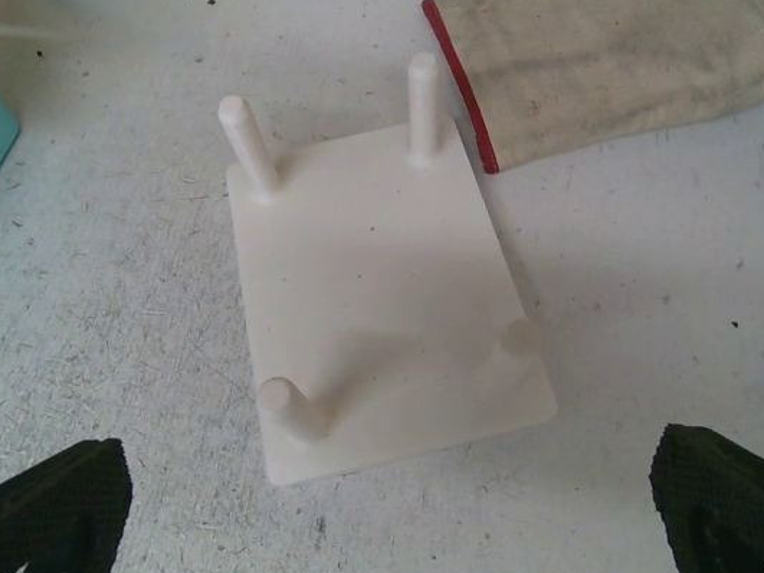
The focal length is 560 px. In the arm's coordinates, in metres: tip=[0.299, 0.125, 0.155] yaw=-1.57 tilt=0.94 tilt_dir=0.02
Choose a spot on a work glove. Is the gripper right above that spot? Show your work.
Work glove: at (699, 22)
Going straight down, the gripper lands at: (396, 512)
Gap right in the picture ≈ 0.166 m
Gap up in the picture ≈ 0.239 m
Picture right, in the arm's axes = (cos(yaw), sin(yaw)) = (cos(-1.57), sin(-1.57)) = (0.001, -1.000)
Picture up, in the arm's axes = (-sin(yaw), cos(yaw)) = (1.000, 0.001)
Move = gap right × picture right + gap up × picture up = 0.166 × (0.001, -1.000) + 0.239 × (1.000, 0.001) = (0.239, -0.166) m
Goal = tip + move = (0.299, 0.125) + (0.239, -0.166) = (0.538, -0.041) m
Distance to move = √(0.239² + (-0.166)²) = 0.291 m
Lined up (within 0.02 m)? 0.291 ≥ 0.02, so no
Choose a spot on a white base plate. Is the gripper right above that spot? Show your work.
White base plate: at (376, 281)
Going straight down, the gripper lands at: (396, 512)
Gap right in the picture ≈ -0.007 m
Gap up in the picture ≈ 0.095 m
Picture right, in the arm's axes = (cos(yaw), sin(yaw)) = (cos(-1.57), sin(-1.57)) = (0.001, -1.000)
Picture up, in the arm's axes = (-sin(yaw), cos(yaw)) = (1.000, 0.001)
Move = gap right × picture right + gap up × picture up = -0.007 × (0.001, -1.000) + 0.095 × (1.000, 0.001) = (0.095, 0.007) m
Goal = tip + move = (0.299, 0.125) + (0.095, 0.007) = (0.394, 0.132) m
Distance to move = √(0.095² + 0.007²) = 0.095 m
Lined up (within 0.02 m)? 0.095 ≥ 0.02, so no
